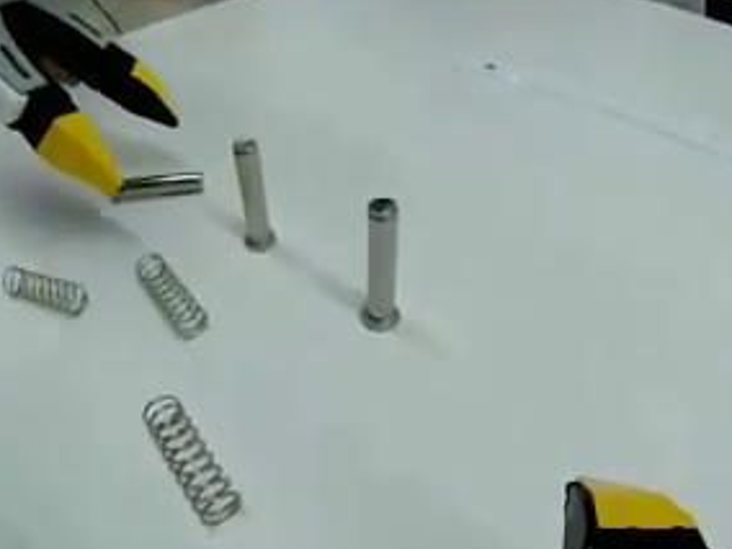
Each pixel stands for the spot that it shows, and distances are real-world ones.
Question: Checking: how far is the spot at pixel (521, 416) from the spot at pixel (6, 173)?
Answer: roughly 39.4 cm

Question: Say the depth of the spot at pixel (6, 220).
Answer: I'd estimate 30.2 cm.

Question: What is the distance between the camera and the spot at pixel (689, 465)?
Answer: Close to 17.7 cm.

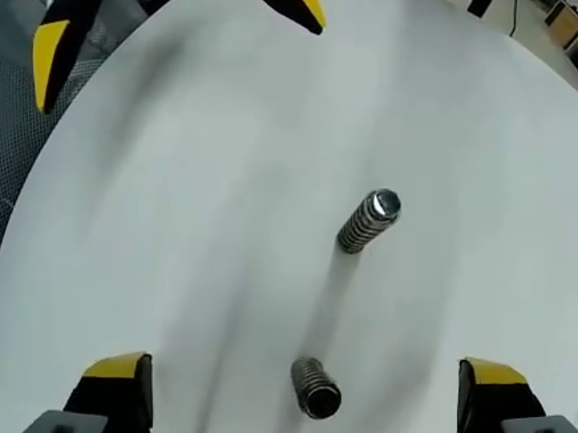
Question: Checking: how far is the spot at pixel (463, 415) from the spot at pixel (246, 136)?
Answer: roughly 18.6 cm

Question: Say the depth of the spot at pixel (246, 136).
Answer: I'd estimate 17.8 cm.

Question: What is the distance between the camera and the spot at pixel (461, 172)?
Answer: Close to 17.9 cm.

